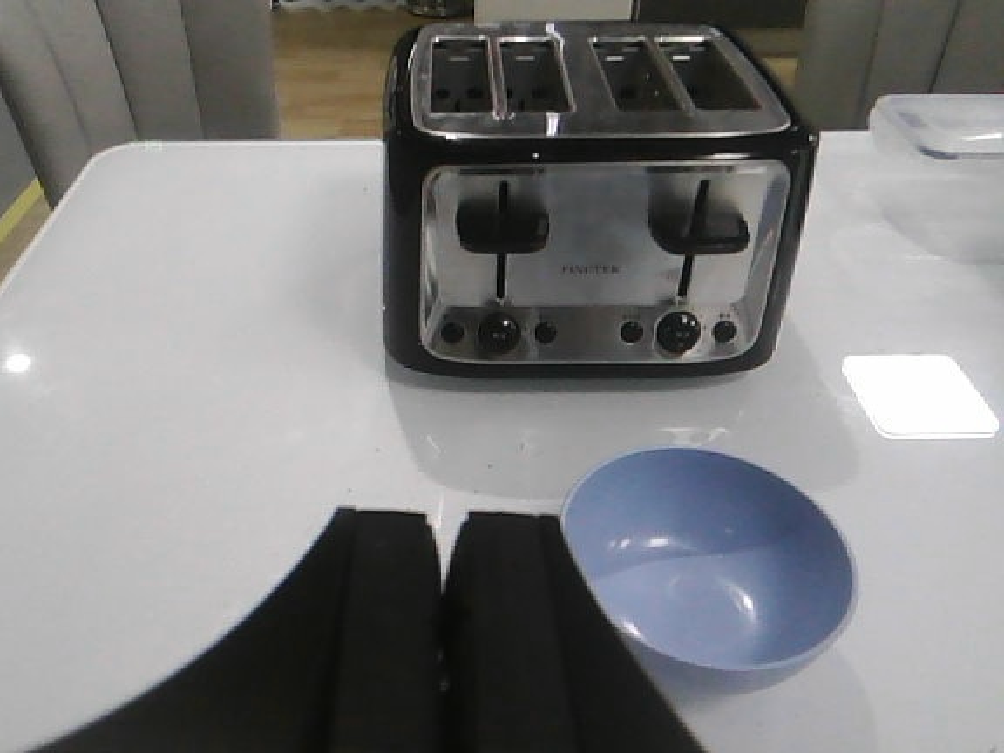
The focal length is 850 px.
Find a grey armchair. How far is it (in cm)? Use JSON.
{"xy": [94, 74], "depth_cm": 141.6}
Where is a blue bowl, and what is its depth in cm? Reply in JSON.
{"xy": [715, 565], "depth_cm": 45.2}
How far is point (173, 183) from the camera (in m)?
0.826
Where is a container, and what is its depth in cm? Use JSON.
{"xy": [940, 143], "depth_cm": 70.1}
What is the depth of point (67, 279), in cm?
69.1
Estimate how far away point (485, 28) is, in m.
0.635
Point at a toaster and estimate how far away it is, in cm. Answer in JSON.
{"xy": [598, 182], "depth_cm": 48.9}
